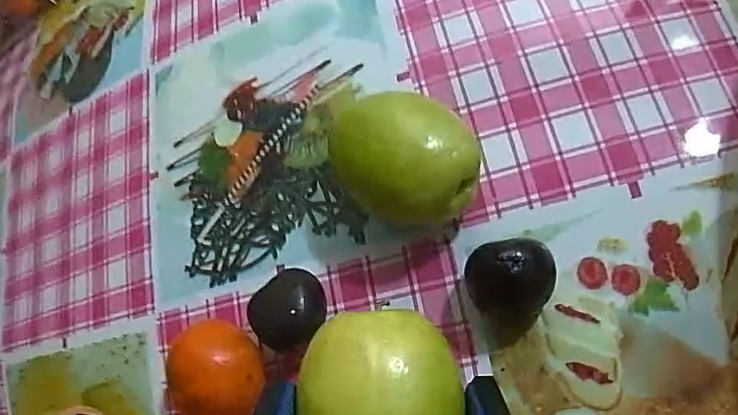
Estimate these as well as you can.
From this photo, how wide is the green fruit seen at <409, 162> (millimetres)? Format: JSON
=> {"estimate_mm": 46}
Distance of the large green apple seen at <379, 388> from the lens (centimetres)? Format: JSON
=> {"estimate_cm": 9.7}
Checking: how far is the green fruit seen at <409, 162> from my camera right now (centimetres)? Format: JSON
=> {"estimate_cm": 14.5}
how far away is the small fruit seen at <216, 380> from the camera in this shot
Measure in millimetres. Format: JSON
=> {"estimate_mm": 157}
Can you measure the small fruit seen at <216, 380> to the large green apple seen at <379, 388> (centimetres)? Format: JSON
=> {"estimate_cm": 8.0}
